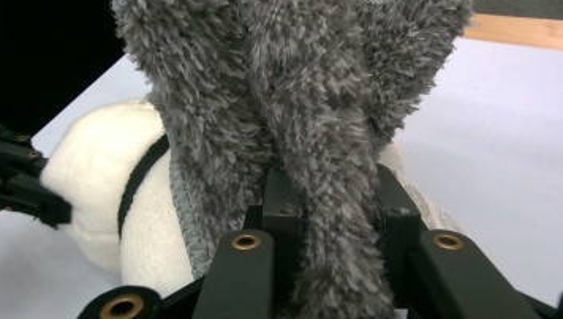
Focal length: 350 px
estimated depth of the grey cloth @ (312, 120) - 8.1 centimeters.
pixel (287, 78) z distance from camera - 8.4 centimeters.
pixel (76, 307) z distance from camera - 30.2 centimeters.
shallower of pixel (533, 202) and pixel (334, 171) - Pixel (334, 171).
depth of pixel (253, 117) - 9.5 centimeters.
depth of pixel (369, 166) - 8.1 centimeters.
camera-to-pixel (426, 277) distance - 6.4 centimeters.
